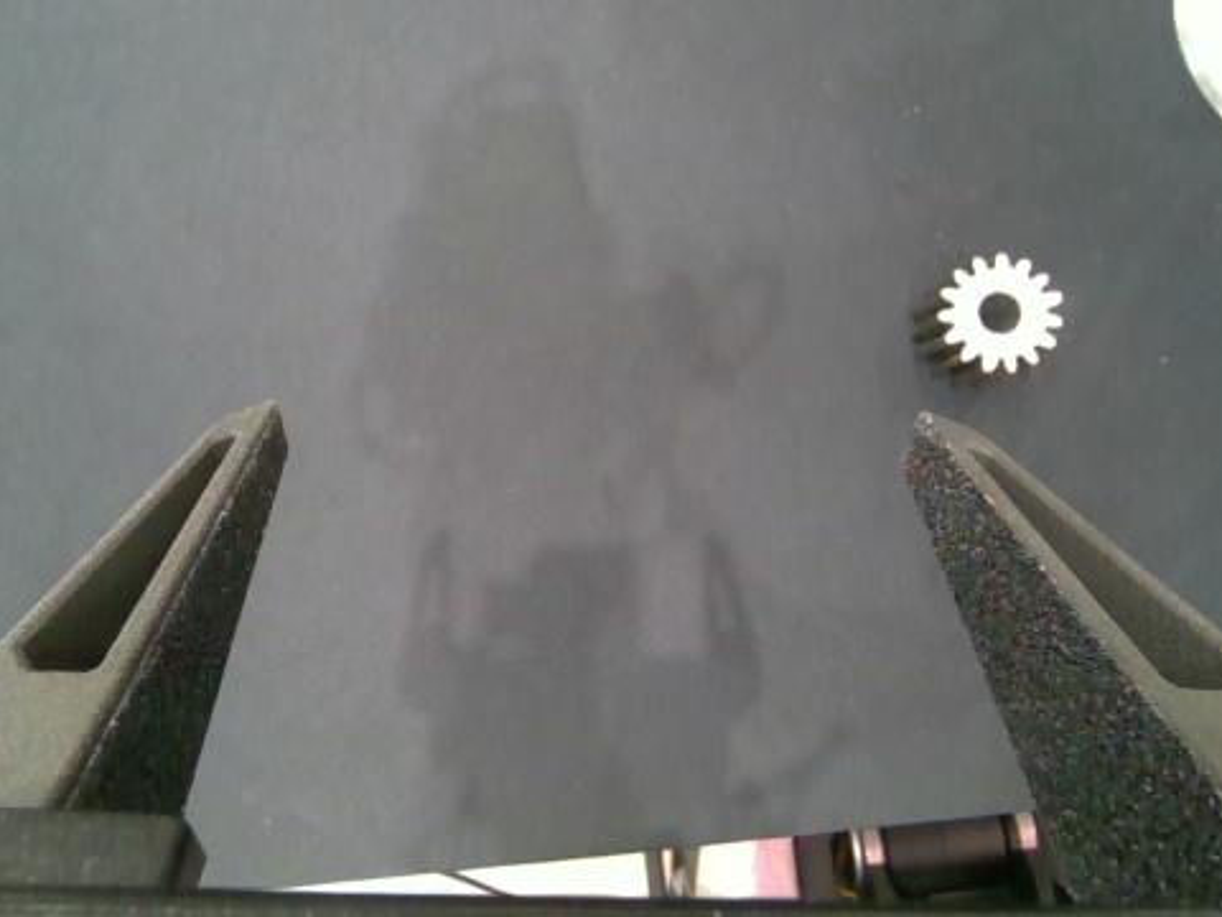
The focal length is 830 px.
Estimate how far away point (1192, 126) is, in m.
0.317
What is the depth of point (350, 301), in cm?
32.6
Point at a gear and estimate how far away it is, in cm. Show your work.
Location: (999, 319)
Endpoints: (988, 373), (1006, 255)
Span in pixels = √((1006 - 988)² + (373 - 255)²) = 119 px
Physical span ≈ 4.3 cm
Depth = focal length × physical span / span in pixels = 830 × 4.3 / 119 = 30.0 cm
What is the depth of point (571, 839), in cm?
30.6
